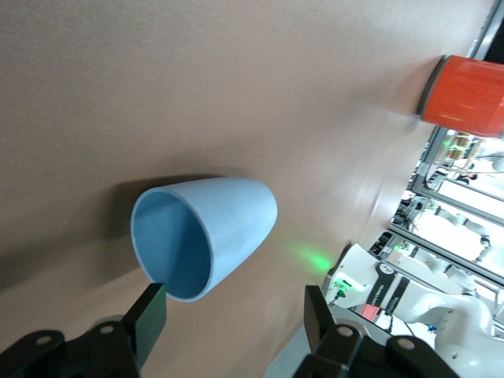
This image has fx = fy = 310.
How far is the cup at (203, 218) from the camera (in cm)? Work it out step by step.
True span ~ 10.3 cm
Endpoints: (144, 269), (249, 179)
Apparent span = sqrt((249 - 144)**2 + (269 - 179)**2) = 138 px
Depth = focal length * true span / apparent span = 310 * 10.3 / 138 = 23.1 cm
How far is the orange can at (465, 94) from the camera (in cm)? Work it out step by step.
True span ~ 17.5 cm
Endpoints: (458, 130), (472, 59)
Apparent span = sqrt((472 - 458)**2 + (130 - 59)**2) = 72 px
Depth = focal length * true span / apparent span = 310 * 17.5 / 72 = 75.3 cm
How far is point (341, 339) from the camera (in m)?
0.106
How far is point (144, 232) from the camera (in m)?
0.208
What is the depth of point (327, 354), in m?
0.095
